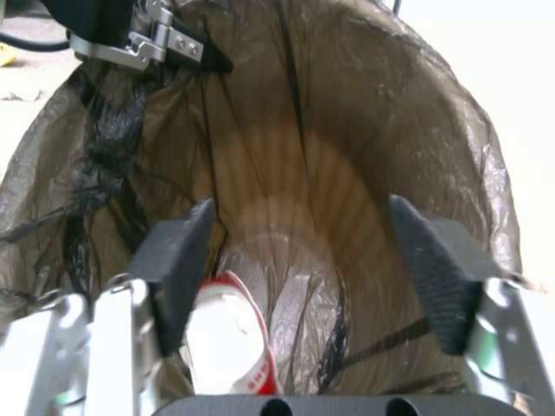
[request] Is the spot at pixel [541, 115] more distant from the camera than 100cm? Answer yes or no.
[reply] no
[request] Can you tell how far the spot at pixel [518, 97] is from the camera? Report lengths in cm. Round it. Just the number.
[reply] 65
[request] Give the depth of the spot at pixel [470, 22] relative to the camera. Report lengths in cm. Round it. Just the number.
[reply] 71
[request] From the camera, how far is the spot at pixel [533, 117]? Report lengths in cm. Round it. Just the number.
[reply] 63
[request] The spot at pixel [469, 60] is how far from the camera? Report lengths in cm. Round it. Just the number.
[reply] 72
